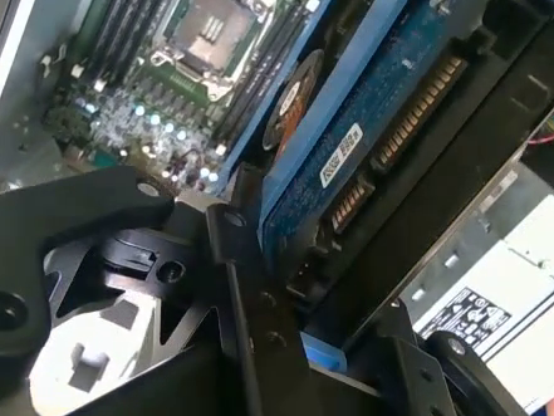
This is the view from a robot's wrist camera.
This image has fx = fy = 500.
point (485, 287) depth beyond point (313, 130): 22.9 centimeters
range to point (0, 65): 29.5 centimeters
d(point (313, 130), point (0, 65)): 24.6 centimeters
